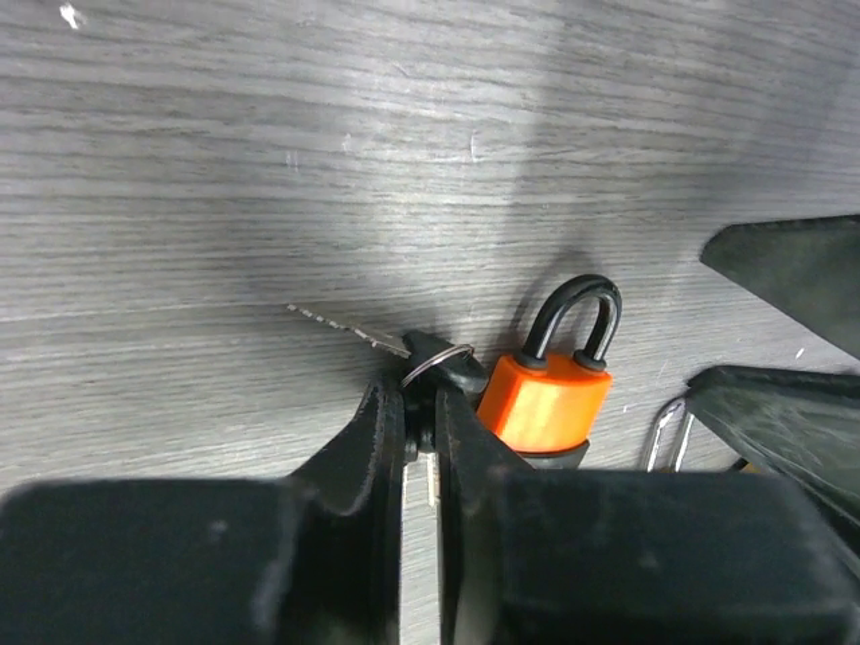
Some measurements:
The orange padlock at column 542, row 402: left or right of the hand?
right

